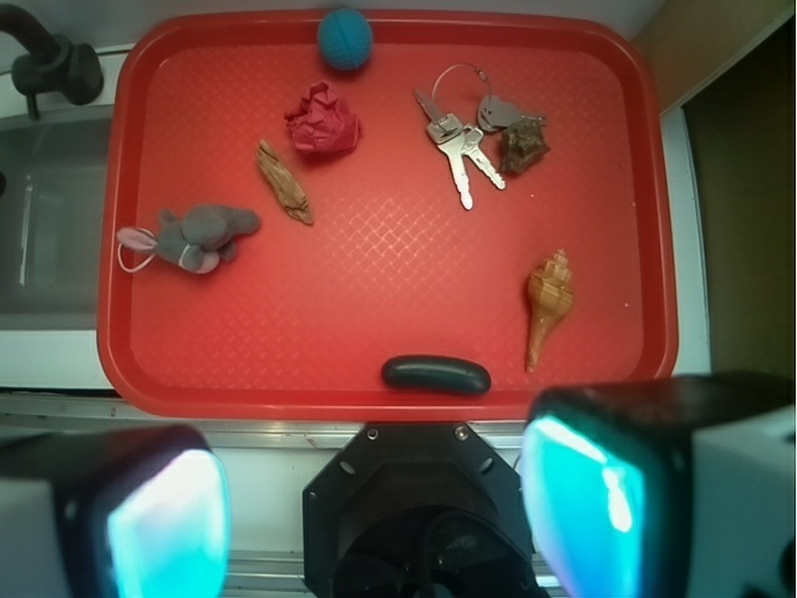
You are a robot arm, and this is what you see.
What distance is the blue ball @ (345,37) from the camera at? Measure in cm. around 27.7 centimetres
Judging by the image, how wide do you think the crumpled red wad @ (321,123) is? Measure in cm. around 4.6 centimetres
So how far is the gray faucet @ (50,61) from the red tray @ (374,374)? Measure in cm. around 32.7 centimetres
